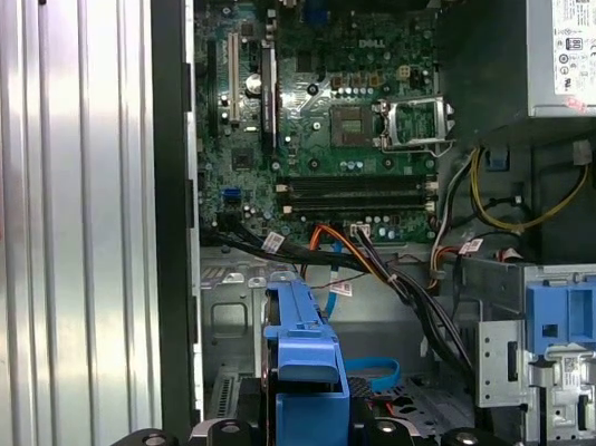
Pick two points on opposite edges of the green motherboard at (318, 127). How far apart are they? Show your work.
Real size: about 20.0 cm
Endpoints: (318, 23), (318, 222)
Size in pixels = 222 - 23 = 199 px
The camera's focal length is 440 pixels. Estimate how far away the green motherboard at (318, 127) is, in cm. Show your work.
Distance = focal length * real size / size in pixels = 440 * 20.0 / 199 = 44.2 cm
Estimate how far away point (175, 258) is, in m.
0.28
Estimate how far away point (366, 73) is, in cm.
44.7
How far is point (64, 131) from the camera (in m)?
0.46
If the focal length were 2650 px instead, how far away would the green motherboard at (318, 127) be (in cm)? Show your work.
Distance = focal length * real size / size in pixels = 2650 * 20.0 / 199 = 266.3 cm
